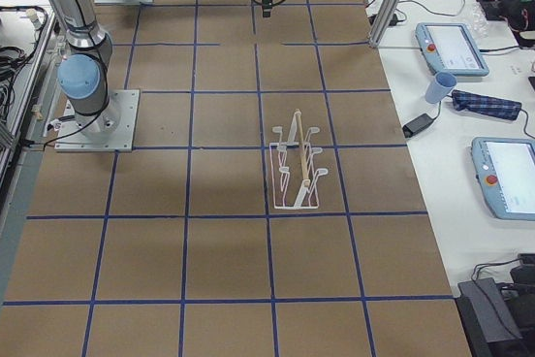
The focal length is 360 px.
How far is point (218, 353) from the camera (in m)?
0.89
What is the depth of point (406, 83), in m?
1.41
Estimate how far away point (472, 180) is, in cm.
119.4
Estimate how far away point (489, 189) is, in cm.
114.3
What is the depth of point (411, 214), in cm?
105.7
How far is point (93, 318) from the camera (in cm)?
92.5
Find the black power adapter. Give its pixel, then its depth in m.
(410, 129), 1.275 m
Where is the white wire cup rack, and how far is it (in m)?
(296, 178), 1.120 m
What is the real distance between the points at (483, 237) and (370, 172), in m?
0.39
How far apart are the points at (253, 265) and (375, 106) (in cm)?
71.6
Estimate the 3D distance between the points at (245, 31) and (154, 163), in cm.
69.1
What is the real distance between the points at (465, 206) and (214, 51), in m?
1.03
